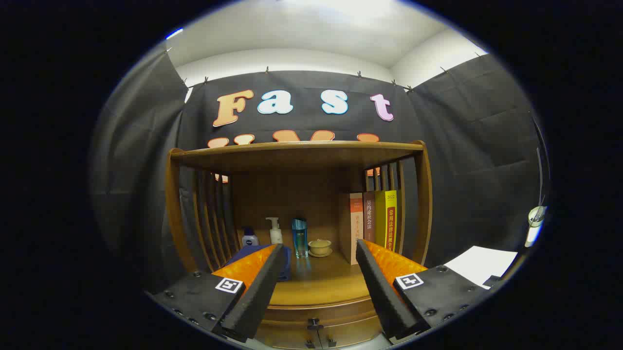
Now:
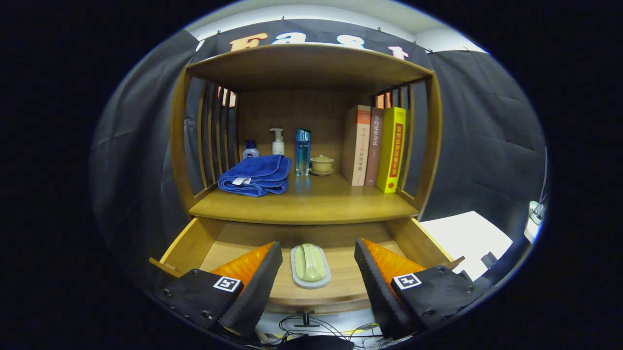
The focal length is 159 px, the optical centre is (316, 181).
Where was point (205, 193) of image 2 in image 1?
hidden
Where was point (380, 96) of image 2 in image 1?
[370, 171]
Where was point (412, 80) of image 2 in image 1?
[401, 157]
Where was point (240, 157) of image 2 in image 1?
[239, 242]
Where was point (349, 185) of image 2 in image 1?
[348, 264]
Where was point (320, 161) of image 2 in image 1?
[318, 246]
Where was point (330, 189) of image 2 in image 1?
[331, 270]
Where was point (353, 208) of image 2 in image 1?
[354, 292]
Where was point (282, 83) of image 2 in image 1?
[272, 169]
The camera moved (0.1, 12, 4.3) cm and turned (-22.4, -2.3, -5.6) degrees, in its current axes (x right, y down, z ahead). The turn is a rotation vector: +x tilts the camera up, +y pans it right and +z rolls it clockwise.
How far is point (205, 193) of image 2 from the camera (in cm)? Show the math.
Same point in image 1: hidden, so can't triangulate
Depth by eye ≈ 35.4 cm
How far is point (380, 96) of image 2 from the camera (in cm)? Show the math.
Same point in image 1: (370, 171)
Lens distortion: too large to triangulate
Depth by eye ≈ 50.0 cm
